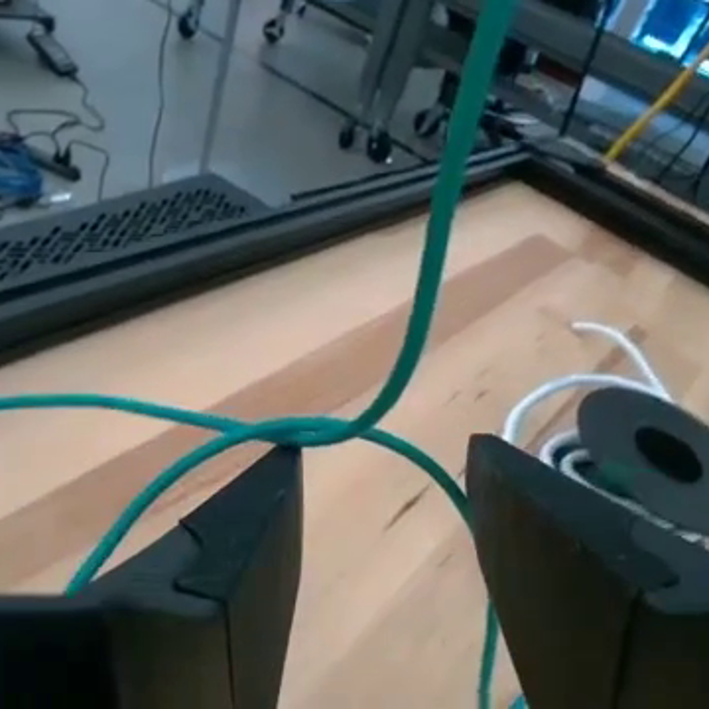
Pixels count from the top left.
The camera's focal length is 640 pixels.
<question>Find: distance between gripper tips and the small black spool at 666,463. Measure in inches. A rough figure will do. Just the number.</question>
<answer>7</answer>
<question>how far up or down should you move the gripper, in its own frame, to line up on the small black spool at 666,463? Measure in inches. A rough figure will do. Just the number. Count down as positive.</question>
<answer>2</answer>
